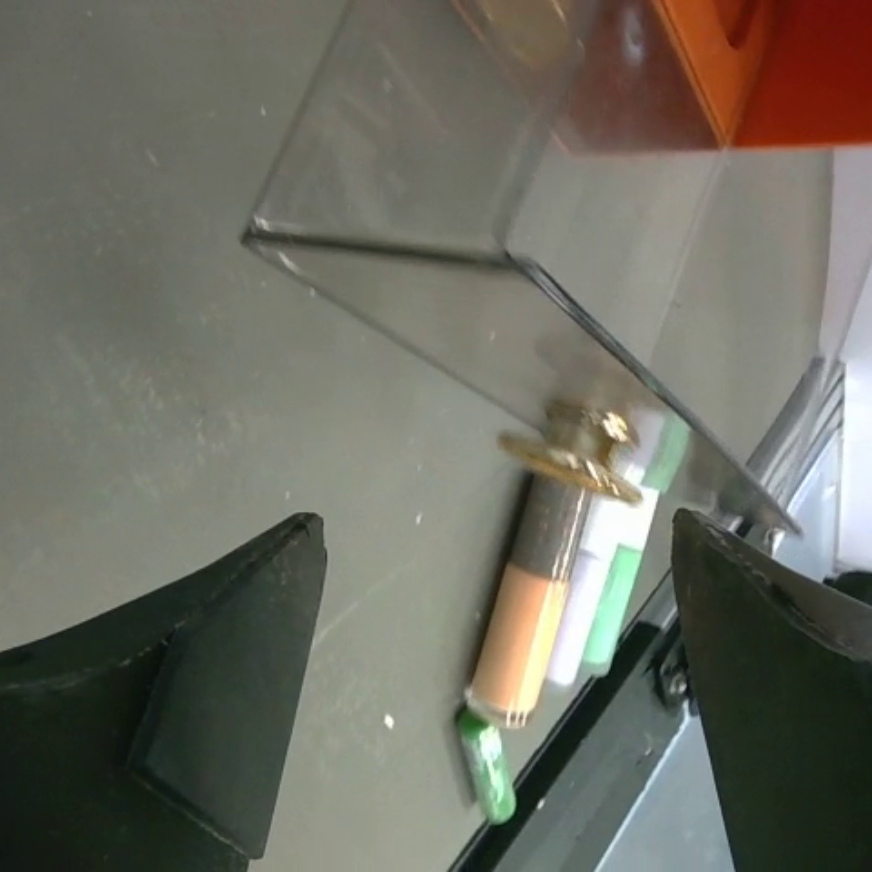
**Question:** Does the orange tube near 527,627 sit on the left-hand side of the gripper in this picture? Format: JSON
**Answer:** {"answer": false}

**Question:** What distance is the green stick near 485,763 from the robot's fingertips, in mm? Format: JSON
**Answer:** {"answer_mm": 234}

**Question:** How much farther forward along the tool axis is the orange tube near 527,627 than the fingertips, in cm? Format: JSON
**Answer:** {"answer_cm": 6.3}

